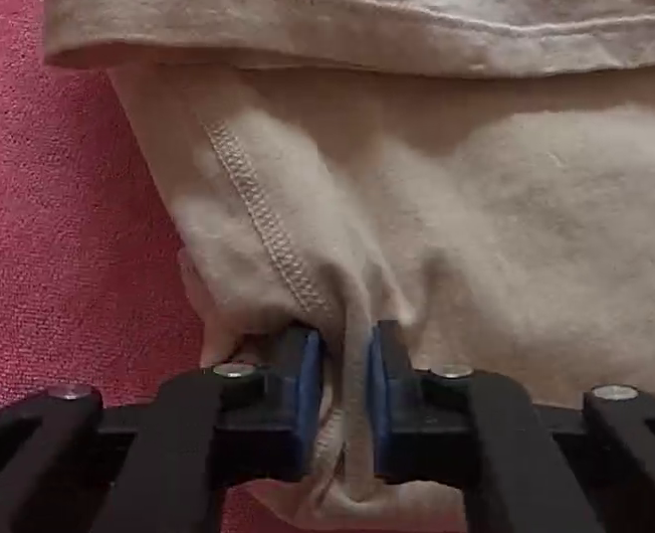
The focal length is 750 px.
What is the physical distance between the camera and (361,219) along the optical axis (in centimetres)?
17.3

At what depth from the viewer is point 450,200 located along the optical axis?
18.2 cm

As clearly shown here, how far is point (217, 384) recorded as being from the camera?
102 mm

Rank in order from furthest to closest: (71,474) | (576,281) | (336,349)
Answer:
(576,281) > (336,349) > (71,474)

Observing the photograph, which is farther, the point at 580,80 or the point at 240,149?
the point at 580,80

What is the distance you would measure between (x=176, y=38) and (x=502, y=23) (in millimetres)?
88

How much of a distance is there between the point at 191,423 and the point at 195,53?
104 millimetres

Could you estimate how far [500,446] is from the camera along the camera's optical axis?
0.084 metres

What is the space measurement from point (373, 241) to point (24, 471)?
0.109 m

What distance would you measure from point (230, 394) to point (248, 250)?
2.38 inches

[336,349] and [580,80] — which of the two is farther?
[580,80]

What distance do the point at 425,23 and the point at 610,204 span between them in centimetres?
6.8

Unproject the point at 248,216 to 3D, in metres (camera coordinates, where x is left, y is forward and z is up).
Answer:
(0.017, 0.161, 0.011)

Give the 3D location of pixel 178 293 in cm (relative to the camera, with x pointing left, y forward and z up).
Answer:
(3.8, 19.2, -0.7)

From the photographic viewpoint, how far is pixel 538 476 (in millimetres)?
78

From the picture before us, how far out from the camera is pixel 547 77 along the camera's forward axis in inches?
7.75

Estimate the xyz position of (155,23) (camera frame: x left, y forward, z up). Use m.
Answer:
(0.039, 0.159, 0.053)

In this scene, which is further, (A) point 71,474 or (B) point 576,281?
(B) point 576,281

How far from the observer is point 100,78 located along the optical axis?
0.205 meters

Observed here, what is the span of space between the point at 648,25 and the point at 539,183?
67 millimetres

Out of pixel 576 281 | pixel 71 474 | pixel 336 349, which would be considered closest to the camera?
pixel 71 474

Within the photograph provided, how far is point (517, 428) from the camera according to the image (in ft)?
0.291

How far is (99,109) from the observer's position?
7.99 inches
